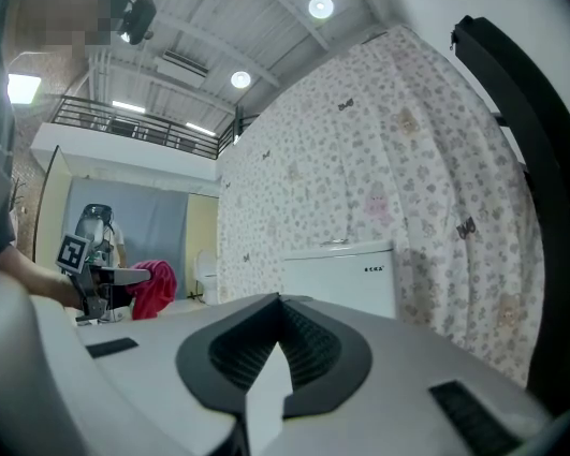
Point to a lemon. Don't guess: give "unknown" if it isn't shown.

unknown

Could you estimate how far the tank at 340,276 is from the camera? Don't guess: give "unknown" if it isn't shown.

Roughly 43.1 cm.

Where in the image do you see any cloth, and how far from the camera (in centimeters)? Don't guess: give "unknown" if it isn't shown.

151,287, 26.5 cm

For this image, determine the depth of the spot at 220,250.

Looks like 142.5 cm.

